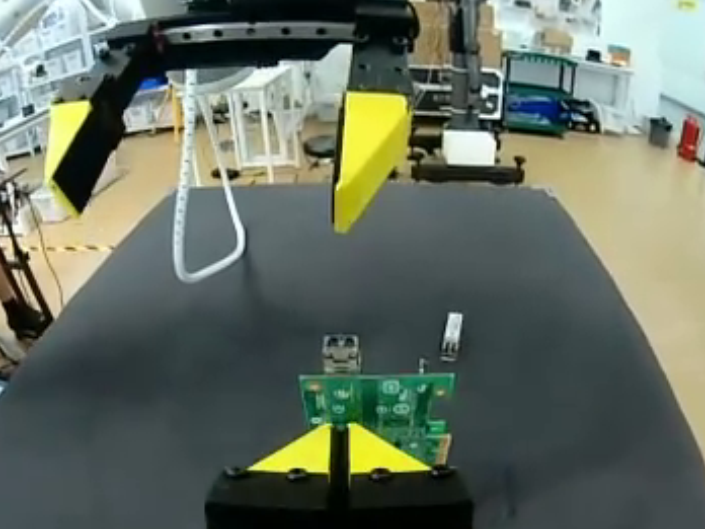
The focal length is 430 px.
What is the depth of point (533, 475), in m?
0.27
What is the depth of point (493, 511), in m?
0.25
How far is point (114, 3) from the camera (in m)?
0.39
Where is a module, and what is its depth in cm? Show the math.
Location: (394, 408)
Opposite edges: (306, 418), (434, 418)
Apparent size = 434 − 306 = 128 px
Real size ≈ 5.7 cm
Depth = focal length × real size / apparent size = 430 × 5.7 / 128 = 19.1 cm
